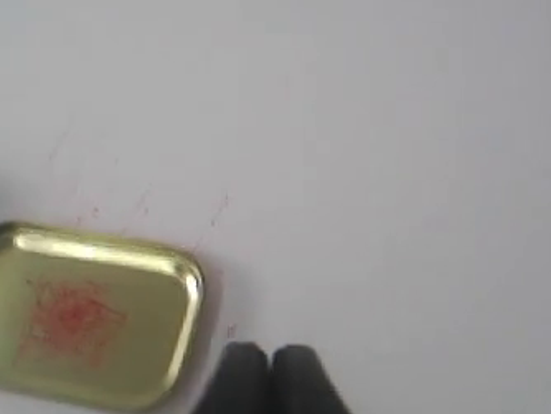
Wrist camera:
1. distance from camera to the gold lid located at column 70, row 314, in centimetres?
Roughly 42.5 centimetres from the viewpoint.
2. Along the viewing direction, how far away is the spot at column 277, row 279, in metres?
Roughly 0.428 metres.
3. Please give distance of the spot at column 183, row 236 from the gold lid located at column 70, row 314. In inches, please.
Looks like 2.9 inches.
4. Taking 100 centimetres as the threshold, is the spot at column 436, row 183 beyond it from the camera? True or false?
False.
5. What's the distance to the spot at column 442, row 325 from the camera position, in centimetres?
I'd estimate 40.6 centimetres.
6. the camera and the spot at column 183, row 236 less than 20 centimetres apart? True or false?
False.
